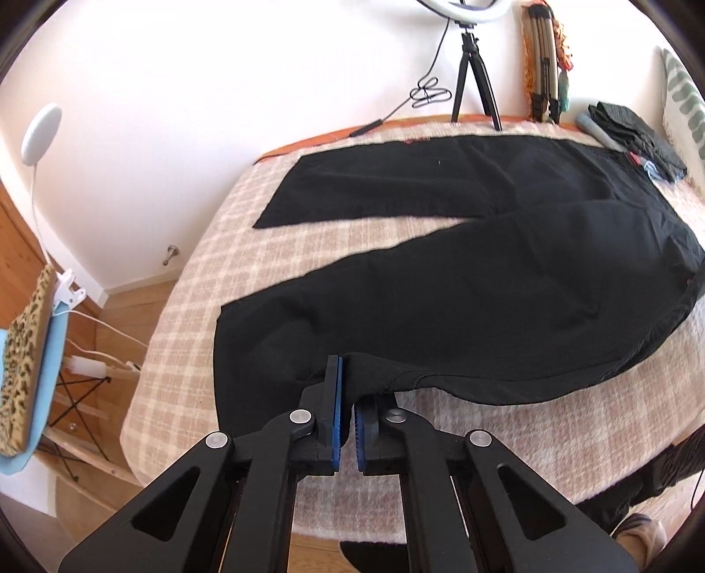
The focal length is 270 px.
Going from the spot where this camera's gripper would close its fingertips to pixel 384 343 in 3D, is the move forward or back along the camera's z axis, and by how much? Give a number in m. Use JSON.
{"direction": "forward", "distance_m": 0.048}

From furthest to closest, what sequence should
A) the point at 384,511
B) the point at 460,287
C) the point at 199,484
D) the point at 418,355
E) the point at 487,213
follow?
the point at 487,213 → the point at 460,287 → the point at 418,355 → the point at 384,511 → the point at 199,484

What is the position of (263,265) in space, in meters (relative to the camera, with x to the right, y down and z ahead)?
(-0.089, -0.030, 0.274)

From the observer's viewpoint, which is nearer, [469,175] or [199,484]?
[199,484]

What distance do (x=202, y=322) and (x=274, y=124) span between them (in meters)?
0.49

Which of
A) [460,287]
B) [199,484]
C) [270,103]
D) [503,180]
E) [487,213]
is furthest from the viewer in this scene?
[270,103]

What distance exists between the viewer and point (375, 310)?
197mm

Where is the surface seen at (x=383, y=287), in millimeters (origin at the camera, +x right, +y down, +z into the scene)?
(28, -5, 208)

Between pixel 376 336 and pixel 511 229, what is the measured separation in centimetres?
14.9

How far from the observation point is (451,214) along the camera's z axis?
245 millimetres

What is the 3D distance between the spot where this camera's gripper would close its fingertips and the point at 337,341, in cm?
6.0

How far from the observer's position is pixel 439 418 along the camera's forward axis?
0.460 ft

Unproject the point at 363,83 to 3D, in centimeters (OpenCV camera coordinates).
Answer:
(3.2, -43.1, 43.5)

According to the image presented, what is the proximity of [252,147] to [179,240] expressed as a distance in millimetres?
450

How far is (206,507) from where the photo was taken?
0.131 feet

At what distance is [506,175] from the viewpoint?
0.26m

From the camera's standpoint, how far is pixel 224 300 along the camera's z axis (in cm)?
25.8

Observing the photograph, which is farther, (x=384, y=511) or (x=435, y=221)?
(x=435, y=221)

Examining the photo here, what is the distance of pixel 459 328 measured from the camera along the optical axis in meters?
0.17

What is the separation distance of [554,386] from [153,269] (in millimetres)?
1215

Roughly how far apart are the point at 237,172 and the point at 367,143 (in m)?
0.38

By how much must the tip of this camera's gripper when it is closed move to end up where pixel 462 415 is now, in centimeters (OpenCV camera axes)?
(6.7, 3.6, 0.7)

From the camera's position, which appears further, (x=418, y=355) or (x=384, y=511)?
(x=418, y=355)

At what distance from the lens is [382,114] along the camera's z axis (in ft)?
1.61

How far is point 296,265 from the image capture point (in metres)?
0.26

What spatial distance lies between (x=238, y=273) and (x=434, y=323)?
0.21 meters

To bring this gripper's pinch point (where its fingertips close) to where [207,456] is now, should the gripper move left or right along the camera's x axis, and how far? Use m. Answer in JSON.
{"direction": "left", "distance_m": 0.037}
